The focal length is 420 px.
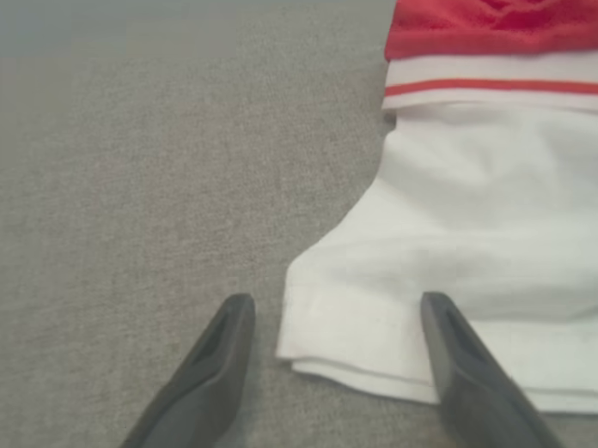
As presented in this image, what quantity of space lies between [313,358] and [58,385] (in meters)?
0.06

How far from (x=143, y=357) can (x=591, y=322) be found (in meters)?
0.10

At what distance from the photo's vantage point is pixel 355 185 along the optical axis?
5.12 inches

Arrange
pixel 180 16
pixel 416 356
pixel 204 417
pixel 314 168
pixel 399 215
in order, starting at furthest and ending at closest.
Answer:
pixel 180 16 > pixel 314 168 > pixel 399 215 > pixel 416 356 > pixel 204 417

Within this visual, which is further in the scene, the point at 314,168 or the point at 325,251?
the point at 314,168

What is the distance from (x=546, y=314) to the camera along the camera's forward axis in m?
0.09

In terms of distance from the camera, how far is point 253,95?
0.18 metres

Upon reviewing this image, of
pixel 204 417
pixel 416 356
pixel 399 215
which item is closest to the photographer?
pixel 204 417

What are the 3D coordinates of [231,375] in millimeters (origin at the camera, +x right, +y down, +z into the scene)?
(-13, 28, 79)

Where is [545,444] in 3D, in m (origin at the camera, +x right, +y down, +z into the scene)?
(0.037, 0.033, 0.057)

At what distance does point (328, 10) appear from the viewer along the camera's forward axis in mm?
242

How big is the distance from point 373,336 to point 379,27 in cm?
17.4

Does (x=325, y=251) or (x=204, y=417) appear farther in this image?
(x=325, y=251)

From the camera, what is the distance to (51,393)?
0.10 meters

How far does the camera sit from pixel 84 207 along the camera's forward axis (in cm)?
14.4

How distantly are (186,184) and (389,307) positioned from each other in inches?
3.14

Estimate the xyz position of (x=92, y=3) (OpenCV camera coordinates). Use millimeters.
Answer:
(-233, -250, 507)

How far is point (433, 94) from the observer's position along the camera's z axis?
0.13 m

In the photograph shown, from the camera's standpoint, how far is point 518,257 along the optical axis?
0.09 metres

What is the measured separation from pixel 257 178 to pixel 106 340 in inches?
2.52

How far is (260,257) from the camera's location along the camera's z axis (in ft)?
0.38

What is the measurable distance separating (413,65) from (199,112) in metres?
0.09

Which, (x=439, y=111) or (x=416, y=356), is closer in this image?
(x=416, y=356)
